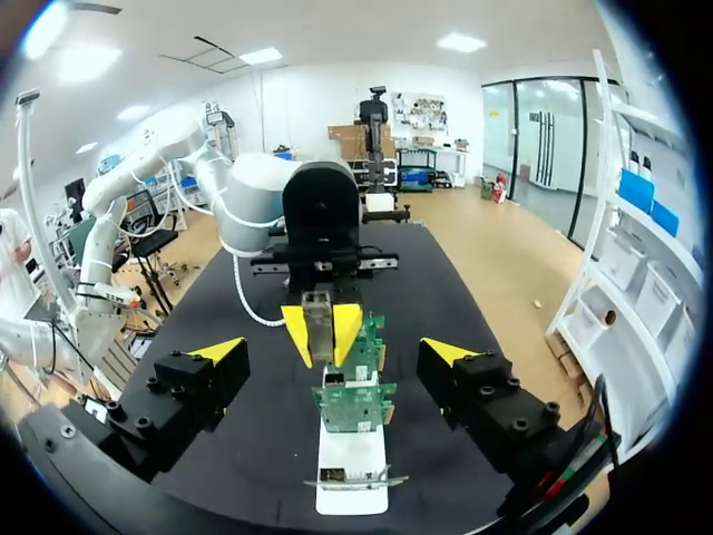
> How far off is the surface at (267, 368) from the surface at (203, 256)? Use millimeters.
2406 mm.
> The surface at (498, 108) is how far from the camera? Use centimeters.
282.6 cm.
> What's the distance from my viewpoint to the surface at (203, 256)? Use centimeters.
227.5 cm.
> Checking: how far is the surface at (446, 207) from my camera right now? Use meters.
2.917 m.
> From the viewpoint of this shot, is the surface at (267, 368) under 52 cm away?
Yes.
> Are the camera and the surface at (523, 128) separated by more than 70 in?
Yes.
